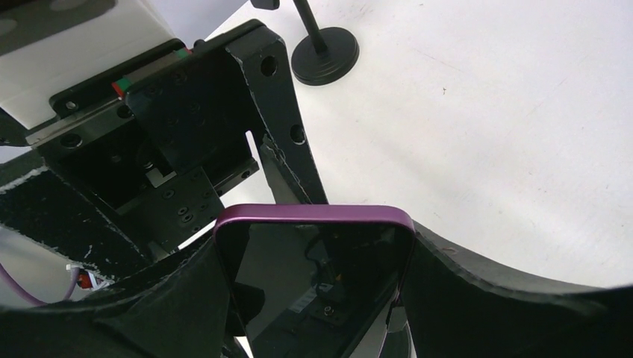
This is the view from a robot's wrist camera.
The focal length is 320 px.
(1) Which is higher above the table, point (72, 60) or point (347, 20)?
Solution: point (72, 60)
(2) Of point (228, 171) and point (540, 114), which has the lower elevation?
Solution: point (540, 114)
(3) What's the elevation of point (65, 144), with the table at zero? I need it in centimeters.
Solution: 30.0 centimeters
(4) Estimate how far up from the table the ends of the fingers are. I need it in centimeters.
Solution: 23.0 centimeters
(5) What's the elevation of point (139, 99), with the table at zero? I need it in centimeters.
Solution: 29.9 centimeters
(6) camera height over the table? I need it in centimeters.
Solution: 36.2 centimeters
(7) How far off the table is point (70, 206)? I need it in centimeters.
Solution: 29.8 centimeters
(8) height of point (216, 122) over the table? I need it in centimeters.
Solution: 26.9 centimeters
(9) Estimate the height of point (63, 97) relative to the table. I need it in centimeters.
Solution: 31.1 centimeters
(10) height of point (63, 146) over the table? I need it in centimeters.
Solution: 30.1 centimeters
